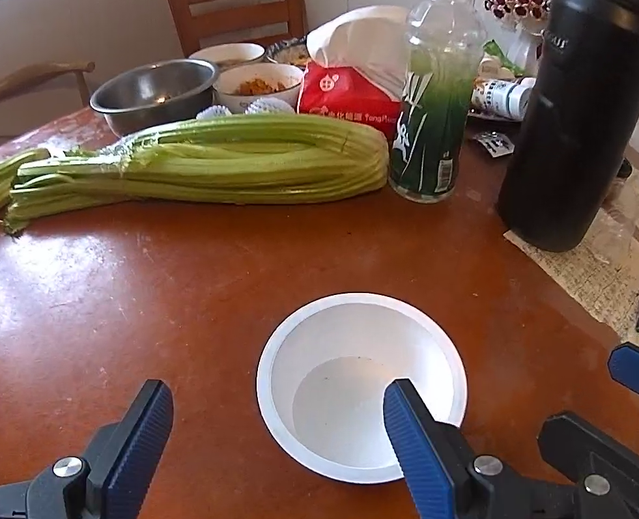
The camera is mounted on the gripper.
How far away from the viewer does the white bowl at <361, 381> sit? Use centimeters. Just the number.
24
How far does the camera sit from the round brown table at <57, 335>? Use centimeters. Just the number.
26
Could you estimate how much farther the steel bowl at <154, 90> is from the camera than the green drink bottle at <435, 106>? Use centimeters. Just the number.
16
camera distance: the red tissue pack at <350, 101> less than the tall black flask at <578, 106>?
no
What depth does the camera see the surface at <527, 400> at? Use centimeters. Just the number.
24
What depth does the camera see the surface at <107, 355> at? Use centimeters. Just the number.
25
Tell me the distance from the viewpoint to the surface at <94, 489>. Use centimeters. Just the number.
6
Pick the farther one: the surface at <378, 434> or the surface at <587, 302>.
surface at <587, 302>
